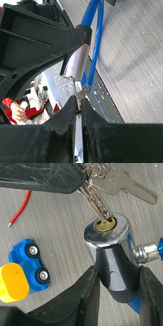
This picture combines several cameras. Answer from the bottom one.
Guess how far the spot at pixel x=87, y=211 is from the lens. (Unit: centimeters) 34cm
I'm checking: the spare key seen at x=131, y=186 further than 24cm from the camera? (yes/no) no
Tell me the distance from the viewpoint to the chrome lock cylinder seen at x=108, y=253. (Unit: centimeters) 11cm
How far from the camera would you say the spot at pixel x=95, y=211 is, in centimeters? 11cm
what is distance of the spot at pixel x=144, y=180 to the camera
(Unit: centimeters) 27cm
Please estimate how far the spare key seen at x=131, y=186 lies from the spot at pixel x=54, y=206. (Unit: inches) 11in
